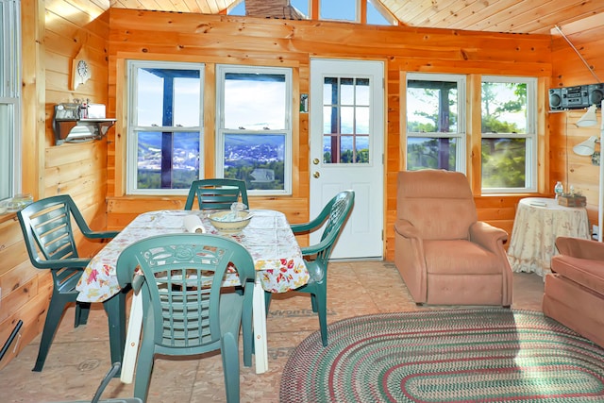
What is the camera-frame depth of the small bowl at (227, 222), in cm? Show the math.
Edges: (208, 217), (252, 216)
True span parallel to the image plane ≈ 24.3 cm
Span in pixels = √((252 − 208)² + (217 − 216)²) = 44 px
Focal length ≈ 420 px
Distance from the camera = focal length × true span / span in pixels = 420 × 24.3 / 44 = 232.0 cm
